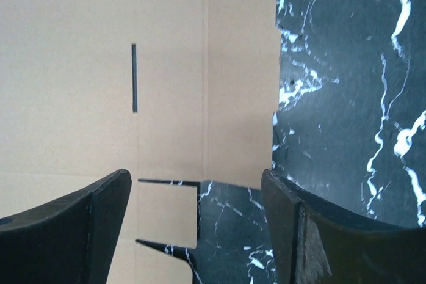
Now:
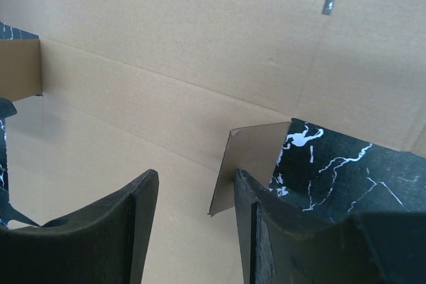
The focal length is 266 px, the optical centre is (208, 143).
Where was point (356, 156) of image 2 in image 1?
[207, 191]
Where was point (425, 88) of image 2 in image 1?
[226, 141]
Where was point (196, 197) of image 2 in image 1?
hidden
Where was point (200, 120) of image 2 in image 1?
hidden
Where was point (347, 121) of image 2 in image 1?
[193, 170]
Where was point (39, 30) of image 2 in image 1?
out of view
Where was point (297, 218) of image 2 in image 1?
on the gripper
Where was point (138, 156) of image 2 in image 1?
hidden
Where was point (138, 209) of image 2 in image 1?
on the gripper
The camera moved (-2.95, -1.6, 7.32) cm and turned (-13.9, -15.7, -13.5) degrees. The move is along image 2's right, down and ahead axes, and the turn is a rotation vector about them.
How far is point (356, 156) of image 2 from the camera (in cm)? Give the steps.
Match in image 1: (207, 191)
Lens distortion: small
Without the rotation = (207, 191) rotated by (13.9, 15.7, 13.5) degrees = (277, 134)
Parallax in x = 277 - 356 = -79 px
Pixels from centre = 277 - 208 = 69 px
Depth = (focal length · move right - pixels from centre · move ahead) / parallax = (266 · (-2.95) - 69 · 7.32) / (-79) = (-784.7 - 505.08) / (-79) = -1289.78 / (-79) = 16.3 cm
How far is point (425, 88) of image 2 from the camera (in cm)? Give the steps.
Match in image 1: (226, 141)
Lens distortion: small
Without the rotation = (226, 141) rotated by (13.9, 15.7, 13.5) degrees = (312, 87)
Parallax in x = 312 - 425 = -113 px
Pixels from centre = 312 - 208 = 104 px
Depth = (focal length · move right - pixels from centre · move ahead) / parallax = (266 · (-2.95) - 104 · 7.32) / (-113) = (-784.7 - 761.28) / (-113) = -1545.98 / (-113) = 13.7 cm
